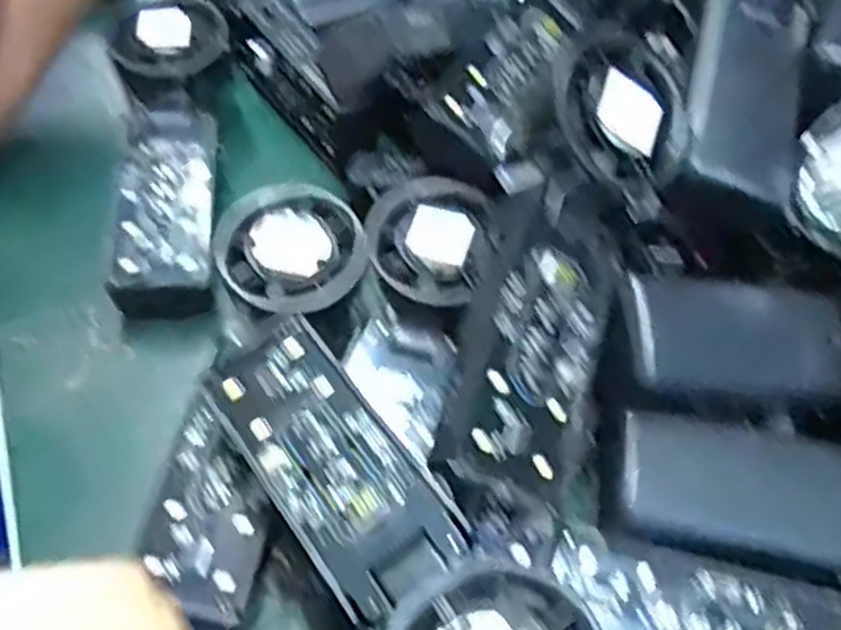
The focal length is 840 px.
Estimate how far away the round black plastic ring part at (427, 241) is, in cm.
34.5
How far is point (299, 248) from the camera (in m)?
0.331
